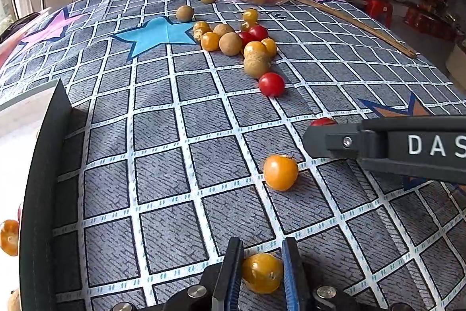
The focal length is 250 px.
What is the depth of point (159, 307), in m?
0.073
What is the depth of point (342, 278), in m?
0.126
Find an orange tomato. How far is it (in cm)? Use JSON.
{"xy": [261, 268], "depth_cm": 10.6}
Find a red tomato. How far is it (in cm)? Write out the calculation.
Pixel: (272, 85)
Edge pixels: (258, 84), (284, 84)
Apparent span = 284 - 258 = 26 px
True span ~ 2.1 cm
Distance = focal length * true span / apparent span = 250 * 2.1 / 26 = 20.2 cm
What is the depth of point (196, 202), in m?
0.141
